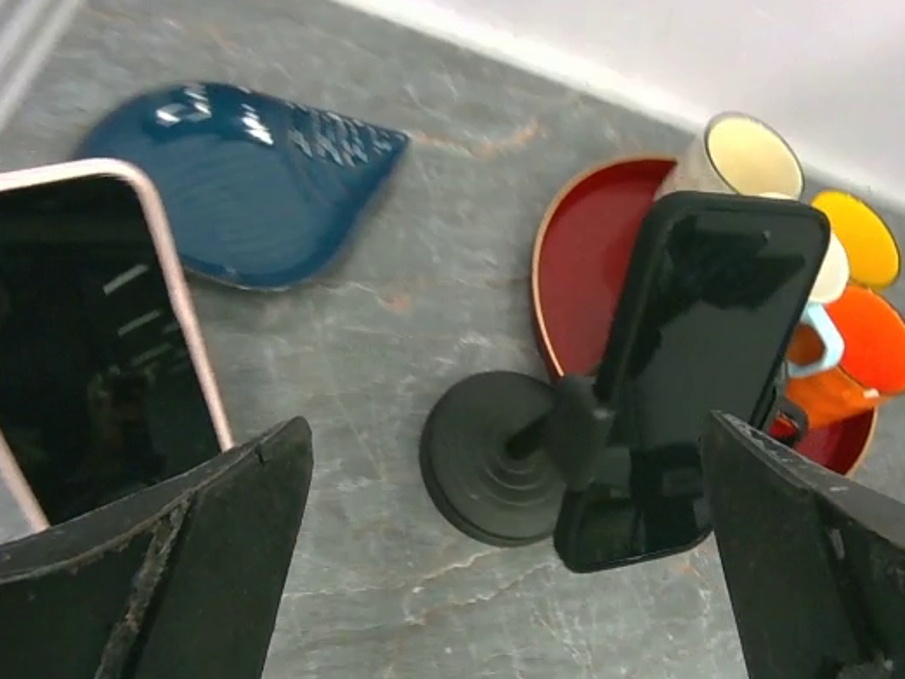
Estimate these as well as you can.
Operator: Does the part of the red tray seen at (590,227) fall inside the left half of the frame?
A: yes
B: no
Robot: B
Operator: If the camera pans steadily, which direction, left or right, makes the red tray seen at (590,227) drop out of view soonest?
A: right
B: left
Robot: B
